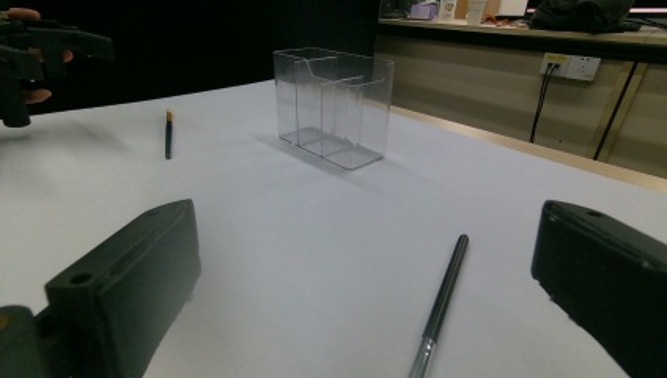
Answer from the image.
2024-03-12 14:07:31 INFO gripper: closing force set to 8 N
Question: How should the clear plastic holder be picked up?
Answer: Grip it gently by a wall so the thin plastic doesn't crack or get scratched.

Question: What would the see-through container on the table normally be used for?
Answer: It is normally used to keep small items such as pens or brushes sorted and upright.

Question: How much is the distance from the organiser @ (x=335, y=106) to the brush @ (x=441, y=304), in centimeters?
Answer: about 20.4 cm

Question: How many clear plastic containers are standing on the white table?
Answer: There is one clear plastic container on the table.

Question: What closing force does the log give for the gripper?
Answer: 8 N

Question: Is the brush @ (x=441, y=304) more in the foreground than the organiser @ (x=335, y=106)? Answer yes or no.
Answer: yes

